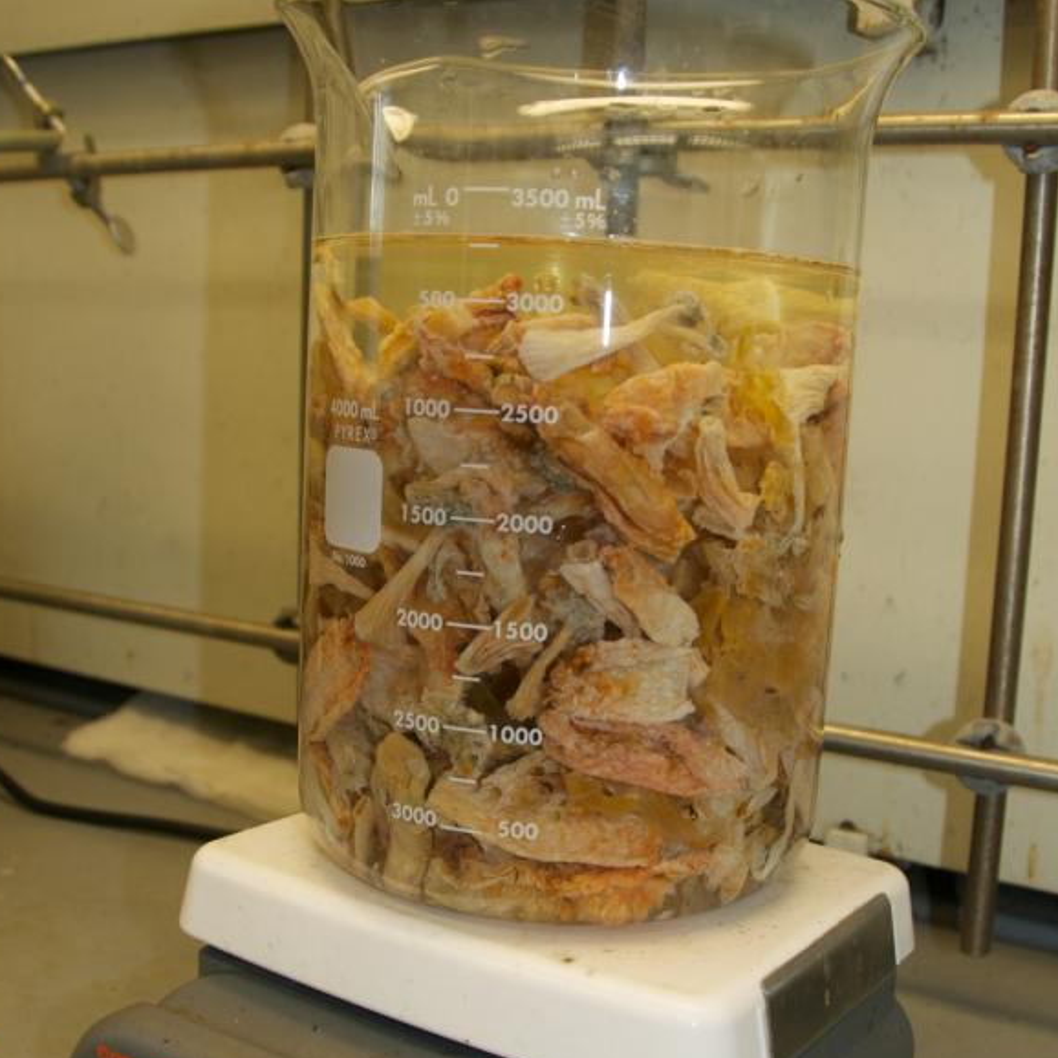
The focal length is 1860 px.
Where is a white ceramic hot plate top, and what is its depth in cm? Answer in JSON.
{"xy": [540, 969], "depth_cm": 44.4}
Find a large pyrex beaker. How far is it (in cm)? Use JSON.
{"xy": [579, 412], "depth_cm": 44.5}
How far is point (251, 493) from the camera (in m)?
0.939
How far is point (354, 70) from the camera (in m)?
0.509
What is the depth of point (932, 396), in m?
0.728
